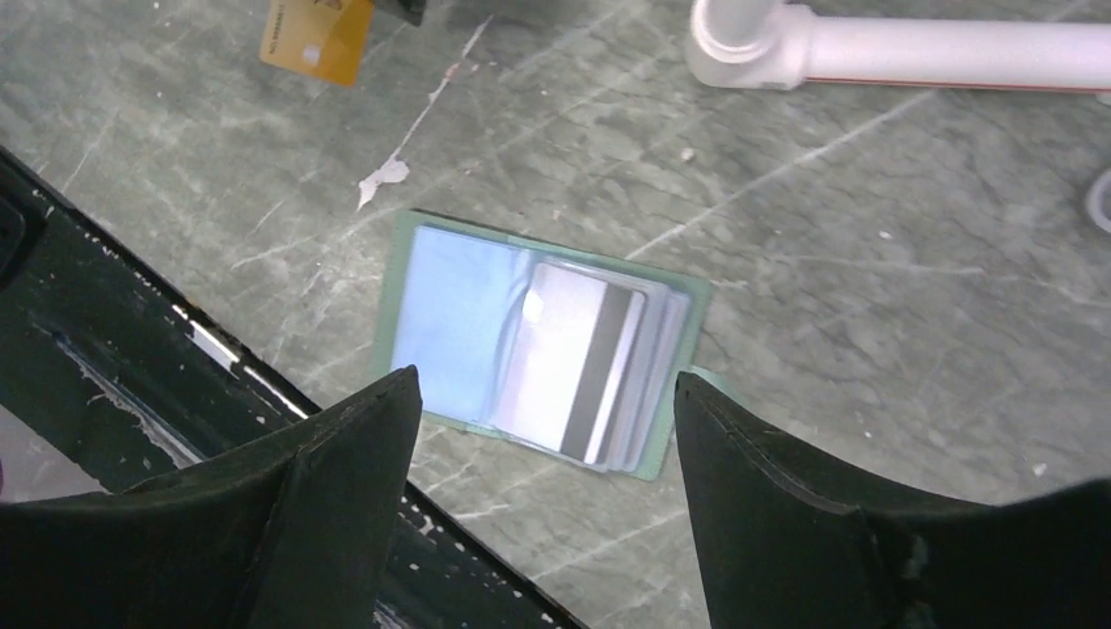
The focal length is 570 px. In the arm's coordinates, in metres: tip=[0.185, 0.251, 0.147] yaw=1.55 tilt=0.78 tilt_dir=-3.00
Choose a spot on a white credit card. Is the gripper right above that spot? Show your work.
White credit card: pixel (581, 313)
Where the gripper would land: (594, 326)
Offset right in the picture ≈ -0.006 m
Offset up in the picture ≈ 0.006 m
Picture right, in the arm's axes = (cos(yaw), sin(yaw)) = (cos(1.55), sin(1.55)) = (0.021, 1.000)
Picture up, in the arm's axes = (-sin(yaw), cos(yaw)) = (-1.000, 0.021)
Move = offset right · picture right + offset up · picture up = -0.006 · (0.021, 1.000) + 0.006 · (-1.000, 0.021) = (-0.006, -0.006) m
Goal = tip + move = (0.185, 0.251) + (-0.006, -0.006) = (0.179, 0.245) m
Distance to move = √((-0.006)² + (-0.006)²) = 0.008 m
Lined up (within 0.02 m)? 0.008 < 0.02, so yes
